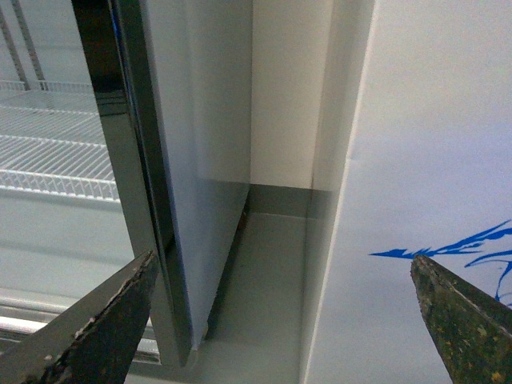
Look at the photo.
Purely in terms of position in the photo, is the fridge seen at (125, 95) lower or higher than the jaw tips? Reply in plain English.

In the photo, the fridge seen at (125, 95) appears higher than the jaw tips.

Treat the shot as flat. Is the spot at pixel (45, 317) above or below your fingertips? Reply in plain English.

In the shot, the spot at pixel (45, 317) is below the fingertips.

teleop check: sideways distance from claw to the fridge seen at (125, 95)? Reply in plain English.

Close to 112 millimetres left.

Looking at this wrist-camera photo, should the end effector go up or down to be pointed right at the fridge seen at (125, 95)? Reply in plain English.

I'd say up.

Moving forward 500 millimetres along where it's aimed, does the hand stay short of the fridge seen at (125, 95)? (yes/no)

No.

